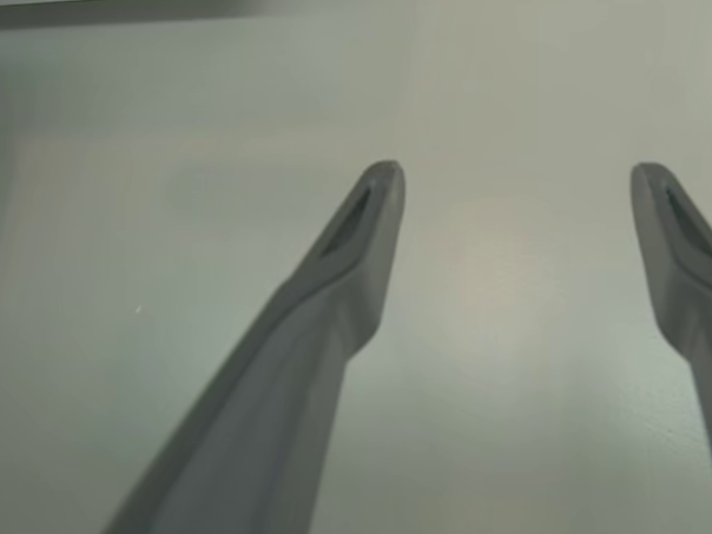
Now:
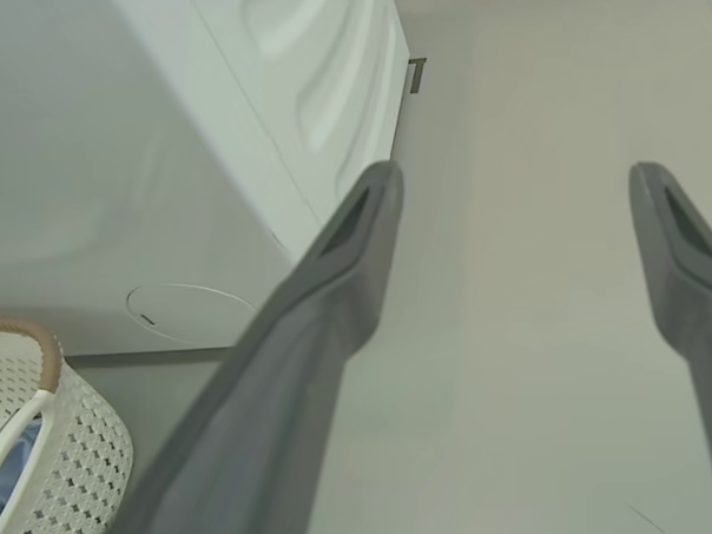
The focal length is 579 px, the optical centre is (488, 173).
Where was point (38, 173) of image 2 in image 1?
out of view
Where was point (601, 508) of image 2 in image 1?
[607, 237]
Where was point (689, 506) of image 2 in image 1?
out of view
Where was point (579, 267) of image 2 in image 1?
out of view
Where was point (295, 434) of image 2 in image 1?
on the gripper
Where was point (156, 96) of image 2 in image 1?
out of view
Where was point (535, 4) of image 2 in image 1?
out of view
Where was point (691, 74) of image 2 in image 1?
out of view
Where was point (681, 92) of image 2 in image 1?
out of view
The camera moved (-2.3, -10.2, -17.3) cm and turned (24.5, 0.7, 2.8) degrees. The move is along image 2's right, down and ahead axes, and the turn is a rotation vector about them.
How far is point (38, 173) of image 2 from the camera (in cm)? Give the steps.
Match in image 1: out of view, so can't triangulate
Depth ≈ 37.3 cm
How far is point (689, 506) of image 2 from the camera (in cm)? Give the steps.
Match in image 1: out of view, so can't triangulate
Depth ≈ 42.7 cm
